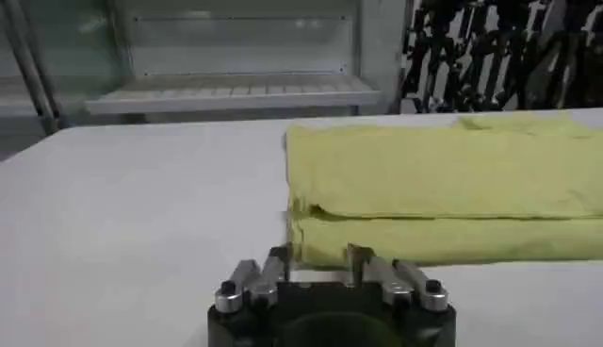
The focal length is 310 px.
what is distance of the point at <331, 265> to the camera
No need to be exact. About 0.23 m
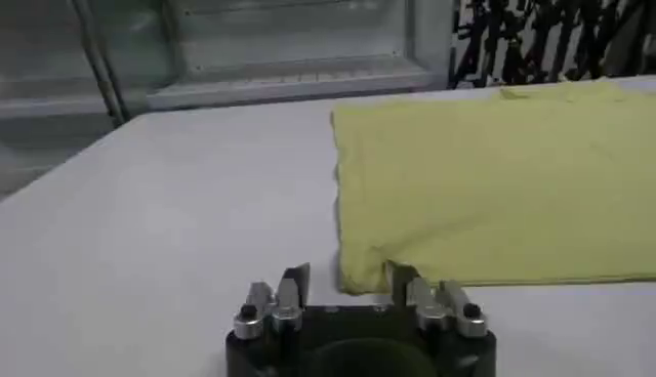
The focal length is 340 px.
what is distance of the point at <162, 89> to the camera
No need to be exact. About 1.15 m
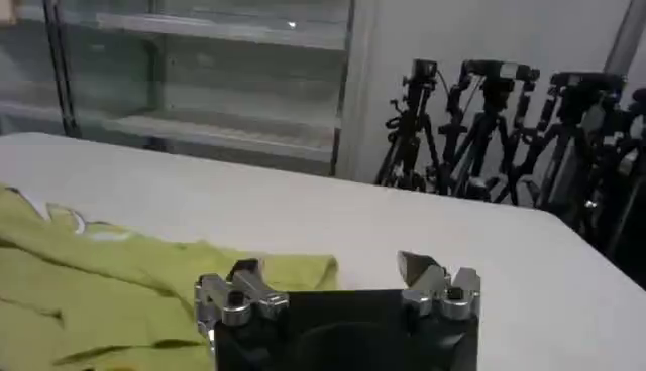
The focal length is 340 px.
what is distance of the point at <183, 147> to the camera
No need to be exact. About 1.61 m
